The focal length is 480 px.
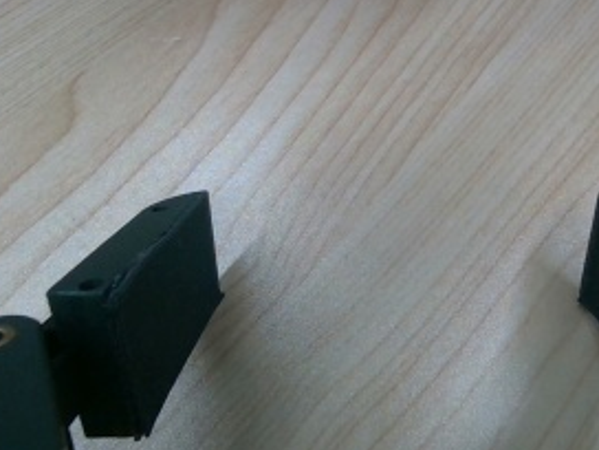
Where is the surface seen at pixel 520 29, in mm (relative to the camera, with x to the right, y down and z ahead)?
(63, -56, 128)

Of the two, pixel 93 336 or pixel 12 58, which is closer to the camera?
pixel 93 336

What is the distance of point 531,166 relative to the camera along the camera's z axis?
0.360 ft

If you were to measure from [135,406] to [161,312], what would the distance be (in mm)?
13

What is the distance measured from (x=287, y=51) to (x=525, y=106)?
6.6cm

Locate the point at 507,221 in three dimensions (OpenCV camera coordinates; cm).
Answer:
(4.8, -0.1, 10.5)

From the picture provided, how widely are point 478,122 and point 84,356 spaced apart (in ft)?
0.33

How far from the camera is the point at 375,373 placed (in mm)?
95

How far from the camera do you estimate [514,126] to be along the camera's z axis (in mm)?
115

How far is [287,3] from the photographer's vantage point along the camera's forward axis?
0.14 metres

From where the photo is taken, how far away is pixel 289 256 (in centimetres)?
10.8

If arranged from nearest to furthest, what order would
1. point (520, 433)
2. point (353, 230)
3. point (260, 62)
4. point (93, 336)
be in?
point (93, 336) < point (520, 433) < point (353, 230) < point (260, 62)

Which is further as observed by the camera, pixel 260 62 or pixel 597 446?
pixel 260 62

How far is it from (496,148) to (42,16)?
0.439 ft

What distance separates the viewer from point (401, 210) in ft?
0.36

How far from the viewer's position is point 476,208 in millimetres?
107

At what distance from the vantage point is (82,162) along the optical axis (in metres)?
0.12

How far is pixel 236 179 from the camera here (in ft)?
0.39

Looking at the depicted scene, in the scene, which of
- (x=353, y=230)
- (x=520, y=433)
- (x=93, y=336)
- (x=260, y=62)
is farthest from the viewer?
(x=260, y=62)

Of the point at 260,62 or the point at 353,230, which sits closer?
the point at 353,230

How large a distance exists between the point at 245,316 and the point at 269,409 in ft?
0.06

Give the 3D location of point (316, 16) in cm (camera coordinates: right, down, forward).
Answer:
(0.5, -6.0, 13.7)

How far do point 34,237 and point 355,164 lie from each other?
0.08 m
